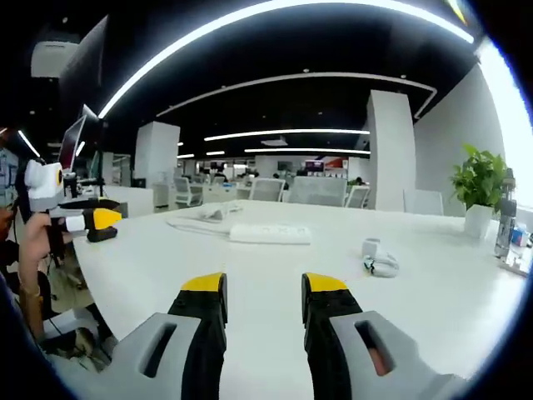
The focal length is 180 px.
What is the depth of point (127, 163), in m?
4.025
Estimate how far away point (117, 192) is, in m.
1.547
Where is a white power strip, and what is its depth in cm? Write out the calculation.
Location: (241, 232)
Endpoints: (229, 233), (311, 235)
Size in the image = sqrt((311 - 229)^2 + (235 - 233)^2) = 82 px
True size: about 20.2 cm
Distance = focal length * true size / size in the image = 180 * 20.2 / 82 = 44.3 cm
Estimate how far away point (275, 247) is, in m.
0.390
